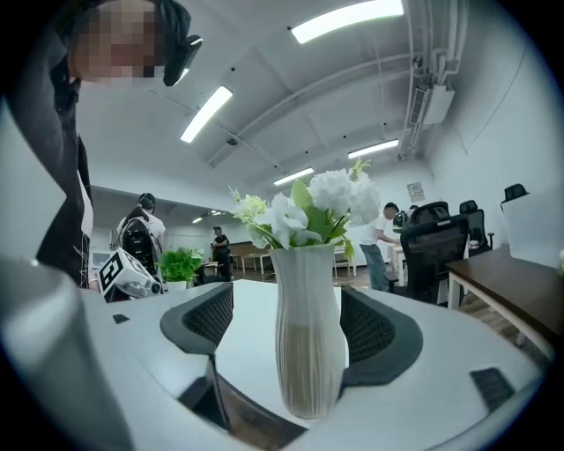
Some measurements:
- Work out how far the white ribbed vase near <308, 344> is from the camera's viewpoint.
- 11.0 cm
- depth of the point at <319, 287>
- 12.3 cm
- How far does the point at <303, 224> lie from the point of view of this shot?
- 11.2 cm
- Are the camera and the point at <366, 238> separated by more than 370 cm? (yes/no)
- No
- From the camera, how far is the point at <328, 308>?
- 12.3 cm
